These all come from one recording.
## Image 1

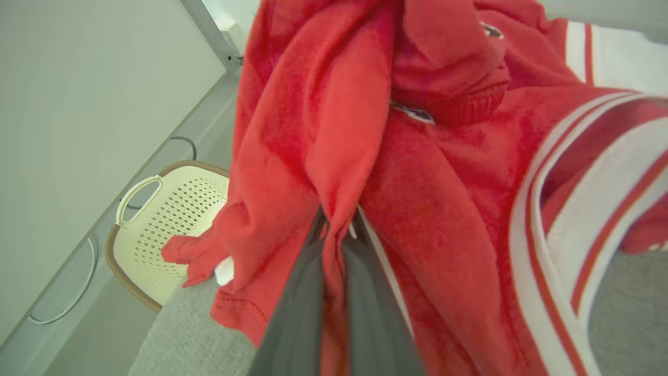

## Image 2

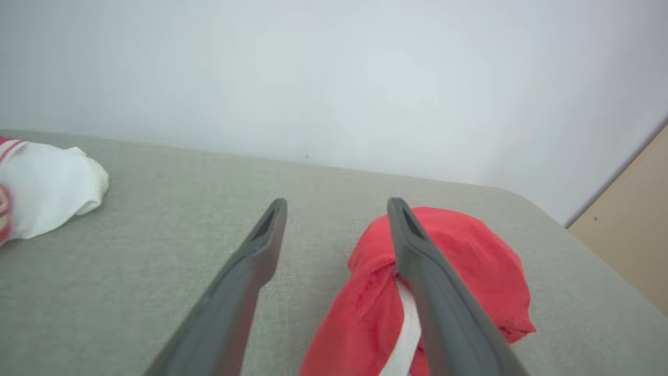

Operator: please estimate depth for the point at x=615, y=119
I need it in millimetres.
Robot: 810
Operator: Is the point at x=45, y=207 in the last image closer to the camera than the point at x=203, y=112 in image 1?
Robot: yes
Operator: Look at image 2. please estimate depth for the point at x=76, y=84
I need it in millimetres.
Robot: 433
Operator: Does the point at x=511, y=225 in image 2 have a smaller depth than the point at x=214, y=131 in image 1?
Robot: yes
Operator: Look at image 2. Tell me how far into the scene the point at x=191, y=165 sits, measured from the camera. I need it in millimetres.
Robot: 317
